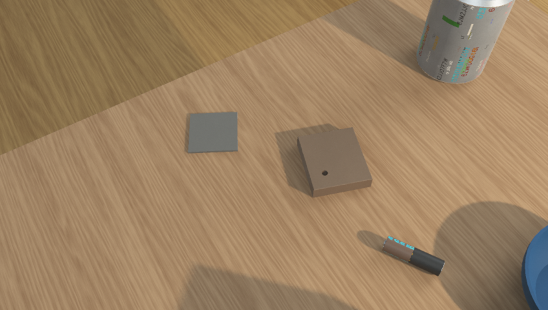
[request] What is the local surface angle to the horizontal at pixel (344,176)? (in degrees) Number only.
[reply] 0
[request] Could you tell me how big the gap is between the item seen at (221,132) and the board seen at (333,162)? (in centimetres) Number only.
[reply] 5.9
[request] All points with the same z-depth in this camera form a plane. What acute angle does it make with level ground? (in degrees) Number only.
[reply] 35
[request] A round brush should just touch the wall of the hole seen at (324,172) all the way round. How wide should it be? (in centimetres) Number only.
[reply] 0.6
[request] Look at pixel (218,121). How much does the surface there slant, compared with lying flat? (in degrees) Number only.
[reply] 0
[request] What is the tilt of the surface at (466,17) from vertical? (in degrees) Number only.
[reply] 0
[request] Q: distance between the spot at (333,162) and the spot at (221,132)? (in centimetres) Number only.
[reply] 11.9
